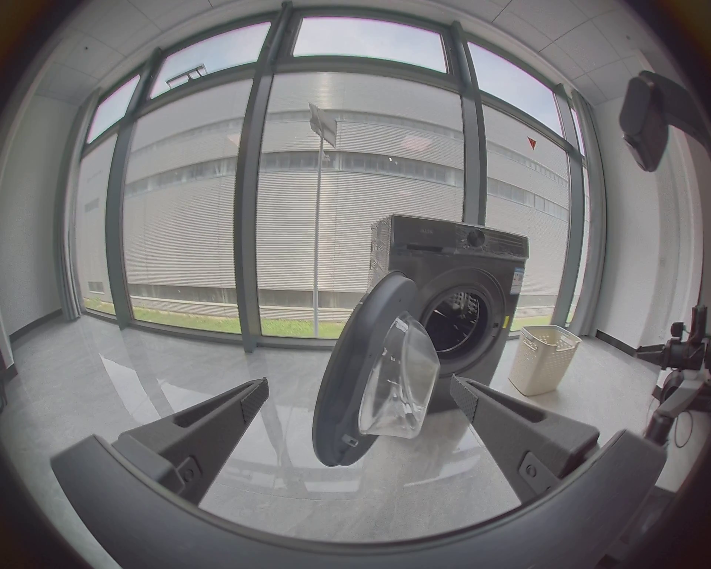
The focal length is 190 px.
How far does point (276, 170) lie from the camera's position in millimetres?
1068

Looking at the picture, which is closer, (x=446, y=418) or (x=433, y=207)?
(x=446, y=418)

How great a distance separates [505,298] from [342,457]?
763 mm

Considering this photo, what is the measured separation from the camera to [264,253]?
118.0 centimetres

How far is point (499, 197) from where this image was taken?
3.749 feet

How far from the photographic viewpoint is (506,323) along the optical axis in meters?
0.668

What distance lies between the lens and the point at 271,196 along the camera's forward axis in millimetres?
1105

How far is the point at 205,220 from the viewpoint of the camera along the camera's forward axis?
3.549ft

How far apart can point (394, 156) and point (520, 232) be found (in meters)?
1.157

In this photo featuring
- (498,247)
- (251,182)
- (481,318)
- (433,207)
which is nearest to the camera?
(498,247)

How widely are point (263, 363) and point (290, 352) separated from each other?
198mm

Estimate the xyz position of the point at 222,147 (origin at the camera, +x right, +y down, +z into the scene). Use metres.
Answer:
(-0.888, -0.922, 0.961)

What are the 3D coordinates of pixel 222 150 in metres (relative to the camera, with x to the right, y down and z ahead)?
(-0.886, -0.897, 0.968)

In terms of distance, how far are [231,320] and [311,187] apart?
1.092m

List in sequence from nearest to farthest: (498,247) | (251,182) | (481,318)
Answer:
1. (498,247)
2. (481,318)
3. (251,182)

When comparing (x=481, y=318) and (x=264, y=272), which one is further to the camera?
(x=264, y=272)

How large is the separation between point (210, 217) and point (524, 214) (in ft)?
7.748

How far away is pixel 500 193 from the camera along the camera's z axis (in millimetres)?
1136

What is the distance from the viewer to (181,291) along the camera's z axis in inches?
46.47

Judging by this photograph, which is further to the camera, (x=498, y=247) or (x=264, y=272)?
(x=264, y=272)

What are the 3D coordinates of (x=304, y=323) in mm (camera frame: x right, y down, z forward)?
(-348, 271, 1306)

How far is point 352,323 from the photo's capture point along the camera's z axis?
265 millimetres

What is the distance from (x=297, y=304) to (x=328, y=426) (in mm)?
1103
